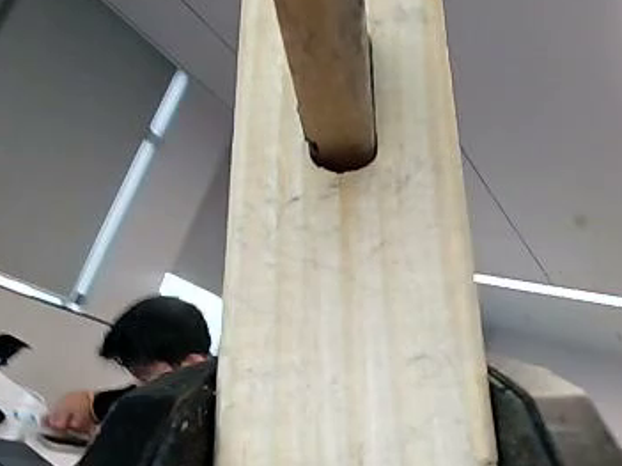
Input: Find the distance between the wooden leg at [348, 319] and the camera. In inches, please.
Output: 3
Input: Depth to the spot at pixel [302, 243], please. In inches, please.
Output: 3
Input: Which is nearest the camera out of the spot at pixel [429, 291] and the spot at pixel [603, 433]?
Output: spot at pixel [603, 433]
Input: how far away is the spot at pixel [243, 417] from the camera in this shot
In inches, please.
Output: 3
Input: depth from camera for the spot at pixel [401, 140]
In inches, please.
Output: 4
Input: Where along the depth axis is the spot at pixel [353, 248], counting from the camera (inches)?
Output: 3
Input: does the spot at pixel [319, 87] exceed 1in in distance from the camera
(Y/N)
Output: Y.
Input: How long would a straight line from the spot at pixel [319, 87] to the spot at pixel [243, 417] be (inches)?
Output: 2
